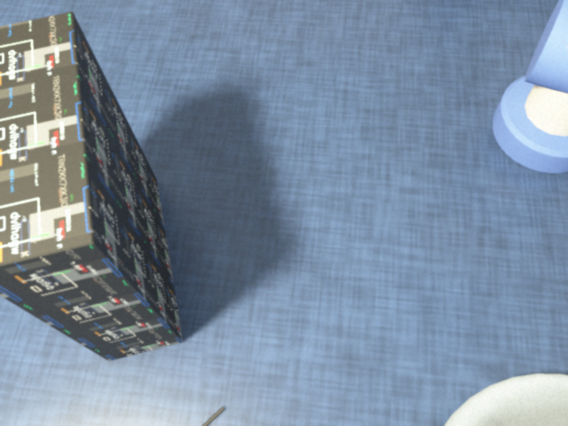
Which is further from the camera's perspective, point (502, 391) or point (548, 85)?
point (548, 85)

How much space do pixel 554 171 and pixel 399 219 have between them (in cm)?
15.5

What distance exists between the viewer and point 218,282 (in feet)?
1.555

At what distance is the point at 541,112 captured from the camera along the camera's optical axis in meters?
0.478

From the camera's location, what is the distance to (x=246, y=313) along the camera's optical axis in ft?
1.510

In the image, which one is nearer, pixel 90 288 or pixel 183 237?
pixel 90 288

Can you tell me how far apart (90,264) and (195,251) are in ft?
0.681

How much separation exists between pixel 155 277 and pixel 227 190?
0.467 ft

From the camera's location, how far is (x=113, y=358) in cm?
44.3

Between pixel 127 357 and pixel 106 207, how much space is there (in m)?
0.193

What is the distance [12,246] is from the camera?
0.867 feet

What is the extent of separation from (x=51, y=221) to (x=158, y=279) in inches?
5.84

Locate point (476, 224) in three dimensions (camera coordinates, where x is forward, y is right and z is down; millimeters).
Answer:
(489, 176, 11)

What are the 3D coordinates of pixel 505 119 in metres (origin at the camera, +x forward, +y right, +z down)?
(0.501, 0.208, -0.088)

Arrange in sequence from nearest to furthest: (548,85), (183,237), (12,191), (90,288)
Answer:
1. (12,191)
2. (90,288)
3. (548,85)
4. (183,237)

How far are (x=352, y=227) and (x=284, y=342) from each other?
0.403 feet

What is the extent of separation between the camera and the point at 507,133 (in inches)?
19.79

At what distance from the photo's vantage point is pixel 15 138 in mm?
294

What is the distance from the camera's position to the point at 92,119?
32.2 centimetres

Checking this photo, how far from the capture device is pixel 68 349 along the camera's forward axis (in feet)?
1.485

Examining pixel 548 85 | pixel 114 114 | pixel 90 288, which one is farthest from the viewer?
pixel 548 85

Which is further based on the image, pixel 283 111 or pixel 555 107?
pixel 283 111

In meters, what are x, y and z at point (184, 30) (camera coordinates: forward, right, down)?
(0.614, -0.115, -0.210)
